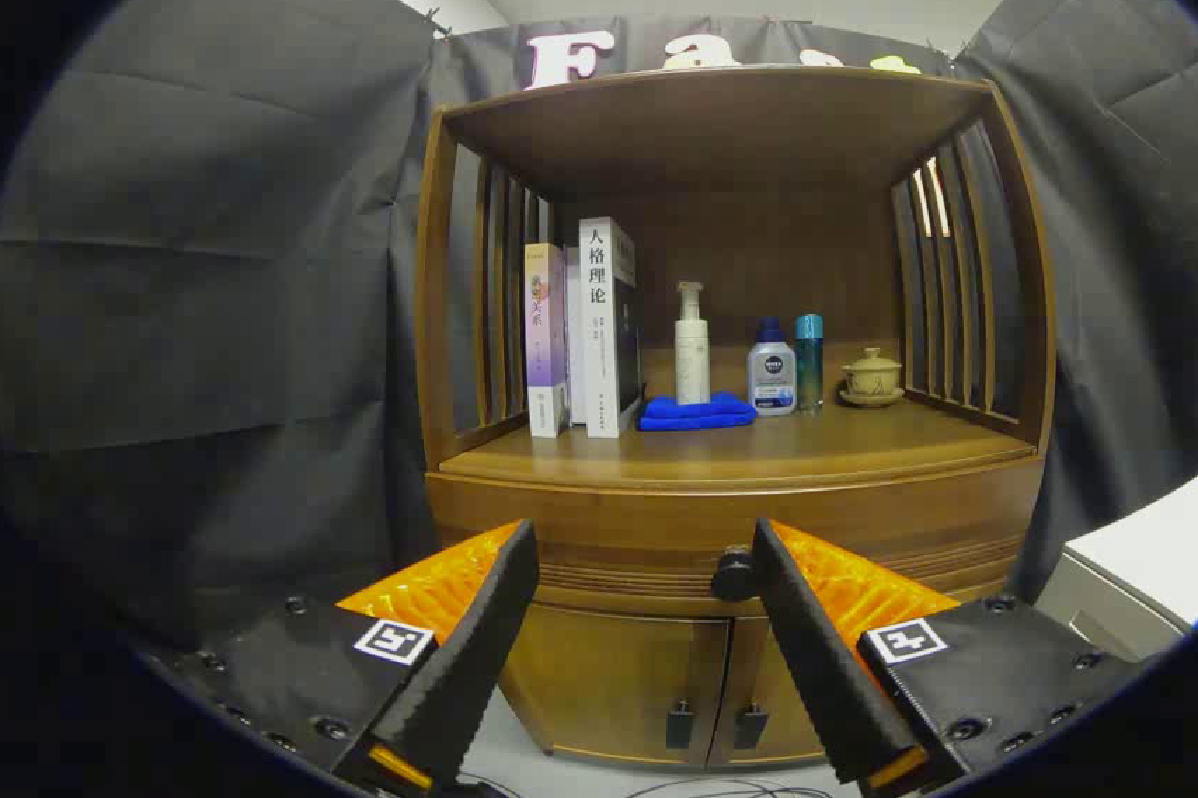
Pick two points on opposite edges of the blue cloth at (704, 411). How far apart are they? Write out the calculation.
Physical size ≈ 12.8 cm
Opposite edges: (641, 414), (754, 409)
Size in pixels = √((754 - 641)² + (414 - 409)²) = 113 px
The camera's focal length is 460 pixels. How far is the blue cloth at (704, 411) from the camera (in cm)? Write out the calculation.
Depth = focal length · physical size / size in pixels = 460 · 12.8 / 113 = 52.1 cm
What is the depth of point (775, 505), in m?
0.305
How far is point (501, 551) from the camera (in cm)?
11.5
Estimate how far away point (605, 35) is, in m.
1.083
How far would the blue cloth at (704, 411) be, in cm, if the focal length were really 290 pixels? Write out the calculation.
Depth = focal length · physical size / size in pixels = 290 · 12.8 / 113 = 32.8 cm
